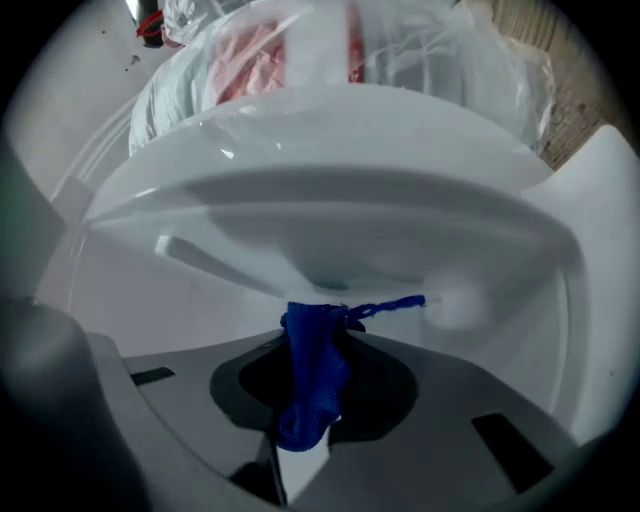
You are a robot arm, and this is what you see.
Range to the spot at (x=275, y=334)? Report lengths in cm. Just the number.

8.7

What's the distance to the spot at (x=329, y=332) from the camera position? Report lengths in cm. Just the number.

8.8

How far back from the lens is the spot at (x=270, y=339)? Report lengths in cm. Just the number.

7.9

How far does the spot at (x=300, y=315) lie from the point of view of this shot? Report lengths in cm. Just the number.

9.1

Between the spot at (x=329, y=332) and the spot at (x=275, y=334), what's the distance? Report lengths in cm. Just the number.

3.4

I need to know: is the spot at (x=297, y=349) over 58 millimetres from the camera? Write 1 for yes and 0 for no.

1

